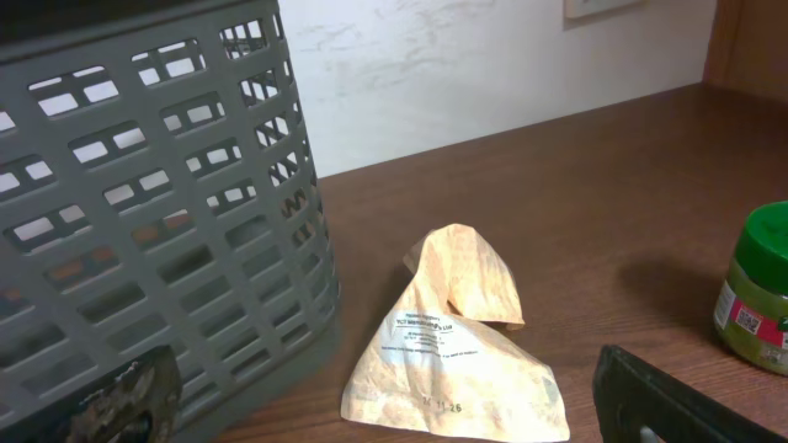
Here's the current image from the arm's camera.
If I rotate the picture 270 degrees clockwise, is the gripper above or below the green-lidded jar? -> Below.
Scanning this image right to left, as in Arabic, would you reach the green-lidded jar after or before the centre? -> Before.
